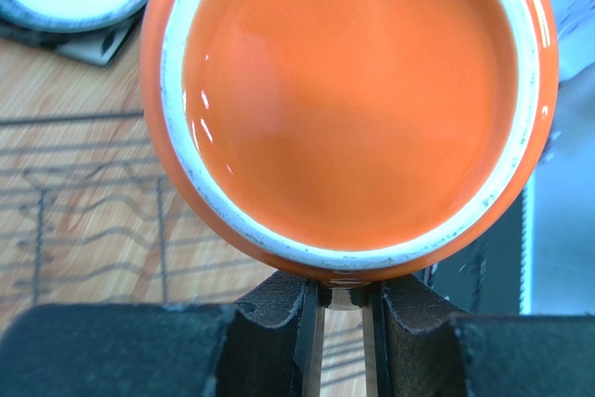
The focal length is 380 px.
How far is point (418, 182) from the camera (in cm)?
9.1
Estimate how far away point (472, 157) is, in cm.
9.0
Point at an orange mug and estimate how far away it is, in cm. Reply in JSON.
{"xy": [348, 96], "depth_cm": 8.9}
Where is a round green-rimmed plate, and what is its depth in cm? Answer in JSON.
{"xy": [68, 7], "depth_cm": 45.9}
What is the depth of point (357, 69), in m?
0.088
